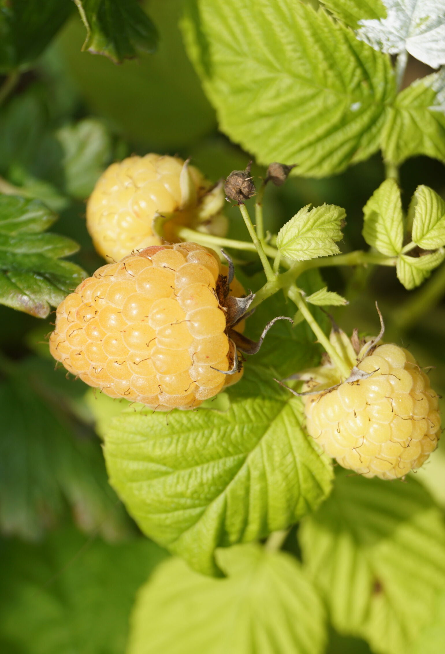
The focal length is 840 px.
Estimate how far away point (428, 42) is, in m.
0.112
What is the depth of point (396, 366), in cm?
9.8
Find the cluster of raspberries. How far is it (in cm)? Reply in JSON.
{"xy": [199, 324], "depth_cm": 9.3}
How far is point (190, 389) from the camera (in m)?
0.096
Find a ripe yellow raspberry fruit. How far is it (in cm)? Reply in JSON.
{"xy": [152, 327], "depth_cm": 9.4}
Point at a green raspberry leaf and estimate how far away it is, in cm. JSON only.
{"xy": [217, 470], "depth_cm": 11.2}
